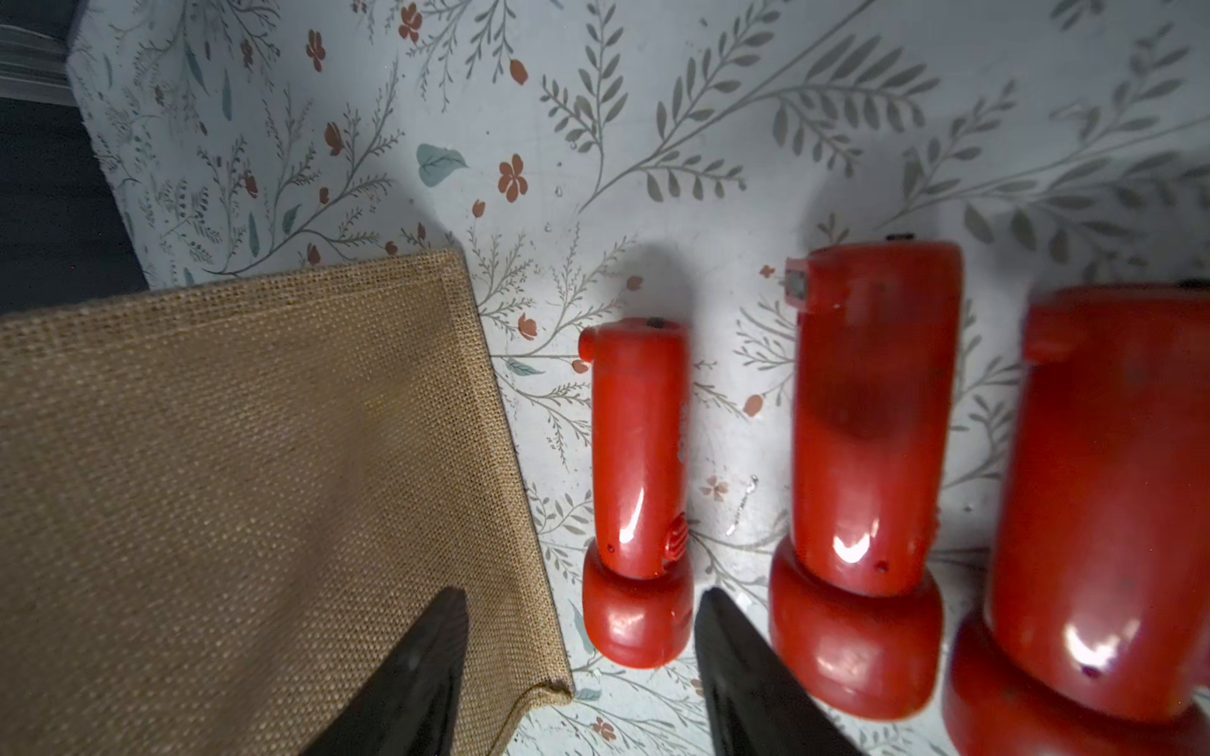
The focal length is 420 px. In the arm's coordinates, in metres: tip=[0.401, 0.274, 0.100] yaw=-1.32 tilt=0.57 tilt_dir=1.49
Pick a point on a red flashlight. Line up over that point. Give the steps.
Red flashlight: pixel (638, 458)
Going straight down, the gripper lands at: (689, 476)
Gap right in the image ~ -0.015 m
Gap up in the image ~ 0.008 m
Image right, in the arm's axes = (cos(yaw), sin(yaw)) = (cos(-1.32), sin(-1.32)) = (0.248, -0.969)
Image up, in the arm's axes = (-sin(yaw), cos(yaw)) = (0.969, 0.248)
Move = gap right * image right + gap up * image up = -0.015 * (0.248, -0.969) + 0.008 * (0.969, 0.248) = (0.004, 0.017) m
Target = tip + move = (0.401, 0.274) + (0.004, 0.017) = (0.405, 0.291) m
Distance to move = sqrt(0.004**2 + 0.017**2) = 0.017 m
Lined up already (within 0.02 m)? 0.017 < 0.02, so yes
